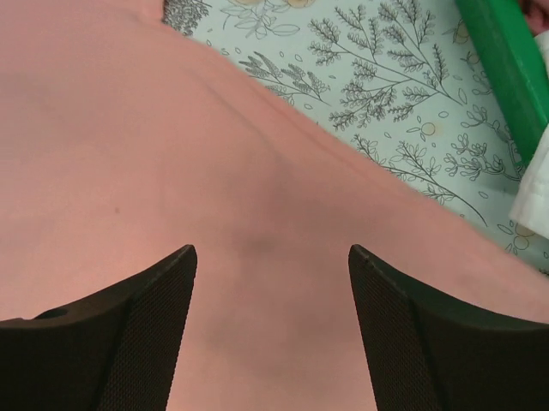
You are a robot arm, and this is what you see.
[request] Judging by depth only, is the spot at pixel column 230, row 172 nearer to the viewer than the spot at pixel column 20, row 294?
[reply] Yes.
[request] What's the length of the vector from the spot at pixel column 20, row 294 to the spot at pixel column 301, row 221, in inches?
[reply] 10.5 in.
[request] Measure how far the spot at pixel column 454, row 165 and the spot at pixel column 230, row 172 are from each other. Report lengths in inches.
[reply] 6.4 in.
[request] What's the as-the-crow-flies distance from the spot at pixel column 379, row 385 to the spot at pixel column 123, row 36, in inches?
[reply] 12.0 in.
